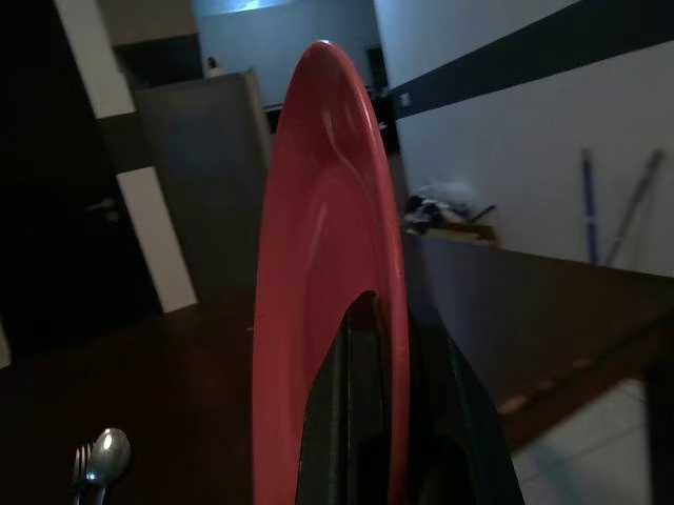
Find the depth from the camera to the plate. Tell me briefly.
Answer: It's 17.2cm away.
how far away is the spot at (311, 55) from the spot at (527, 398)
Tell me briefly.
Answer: 37.6cm
